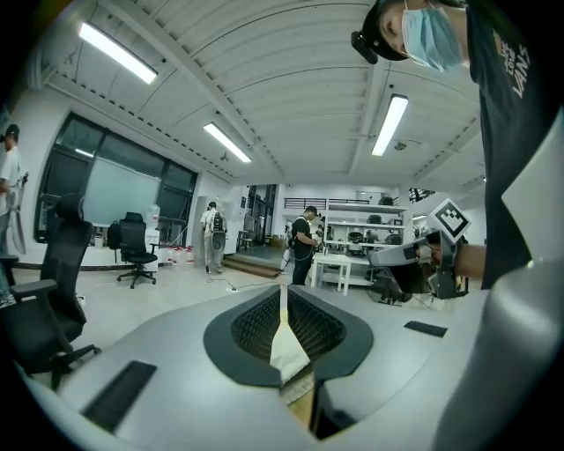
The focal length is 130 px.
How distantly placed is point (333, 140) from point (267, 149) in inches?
58.91

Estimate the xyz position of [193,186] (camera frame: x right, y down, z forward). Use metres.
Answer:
(-2.682, -1.078, 3.495)

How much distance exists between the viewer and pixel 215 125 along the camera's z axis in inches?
65.76

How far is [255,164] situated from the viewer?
362.7cm

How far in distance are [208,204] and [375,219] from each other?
166.25 inches

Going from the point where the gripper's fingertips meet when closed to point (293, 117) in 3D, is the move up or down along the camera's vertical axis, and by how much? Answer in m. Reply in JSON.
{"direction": "up", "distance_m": 1.820}

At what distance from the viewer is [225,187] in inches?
175.75

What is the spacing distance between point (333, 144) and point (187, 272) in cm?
421.0

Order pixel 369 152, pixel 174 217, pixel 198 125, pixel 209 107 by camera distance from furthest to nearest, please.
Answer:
1. pixel 174 217
2. pixel 369 152
3. pixel 198 125
4. pixel 209 107

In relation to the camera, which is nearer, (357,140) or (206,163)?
(357,140)

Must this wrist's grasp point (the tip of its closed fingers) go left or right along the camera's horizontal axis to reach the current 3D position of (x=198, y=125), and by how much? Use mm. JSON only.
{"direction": "left", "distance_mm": 1667}

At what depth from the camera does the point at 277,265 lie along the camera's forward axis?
3.756 meters

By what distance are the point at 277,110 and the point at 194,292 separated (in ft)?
10.582

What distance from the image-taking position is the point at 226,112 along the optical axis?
1.583m

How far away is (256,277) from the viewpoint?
3.052 meters

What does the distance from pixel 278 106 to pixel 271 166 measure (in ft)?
5.619

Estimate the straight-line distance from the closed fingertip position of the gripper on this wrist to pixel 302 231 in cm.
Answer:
208.5

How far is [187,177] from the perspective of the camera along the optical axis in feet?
10.852

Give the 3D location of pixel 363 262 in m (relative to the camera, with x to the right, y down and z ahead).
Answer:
(1.706, 0.866, 2.515)

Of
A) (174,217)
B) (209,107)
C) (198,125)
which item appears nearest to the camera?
(209,107)

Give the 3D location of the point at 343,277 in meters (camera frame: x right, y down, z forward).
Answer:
(1.392, 1.292, 2.800)

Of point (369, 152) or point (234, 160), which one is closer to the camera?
point (369, 152)

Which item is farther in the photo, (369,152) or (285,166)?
(285,166)

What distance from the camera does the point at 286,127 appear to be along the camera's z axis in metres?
2.154

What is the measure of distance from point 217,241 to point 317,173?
3.423m

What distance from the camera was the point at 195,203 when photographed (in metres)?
3.399

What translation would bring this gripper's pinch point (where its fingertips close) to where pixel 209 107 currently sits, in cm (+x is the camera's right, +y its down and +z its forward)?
(-122.2, -195.7, 151.0)
